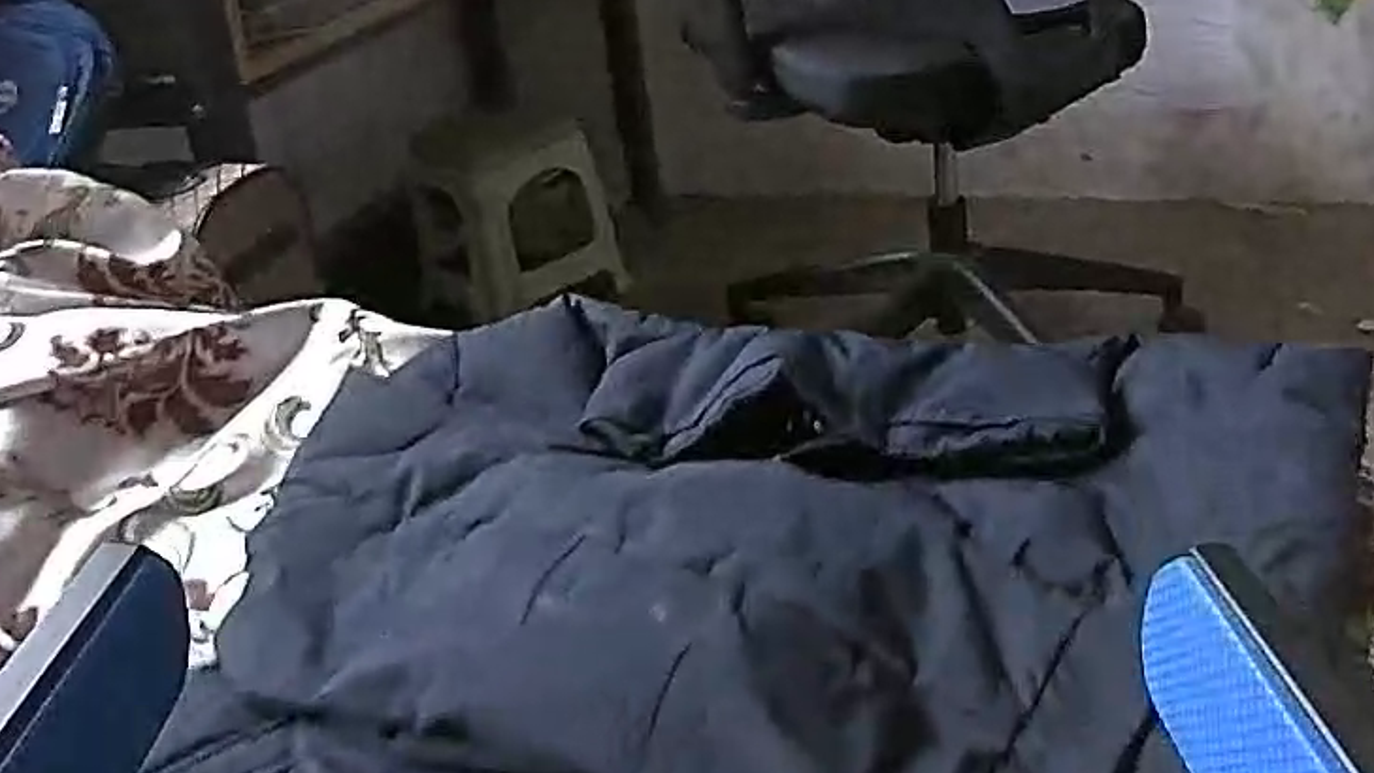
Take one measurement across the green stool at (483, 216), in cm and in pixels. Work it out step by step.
True size ≈ 30.9 cm
Edges: (415, 231), (603, 190)
Size in pixels = √((603 - 415)² + (231 - 190)²) = 192 px
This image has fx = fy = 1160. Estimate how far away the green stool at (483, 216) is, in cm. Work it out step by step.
Depth = focal length · true size / size in pixels = 1160 · 30.9 / 192 = 186.7 cm
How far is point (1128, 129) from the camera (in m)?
1.926
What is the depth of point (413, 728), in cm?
38.2
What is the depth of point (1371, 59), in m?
1.720
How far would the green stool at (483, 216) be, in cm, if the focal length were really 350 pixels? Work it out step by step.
Depth = focal length · true size / size in pixels = 350 · 30.9 / 192 = 56.3 cm
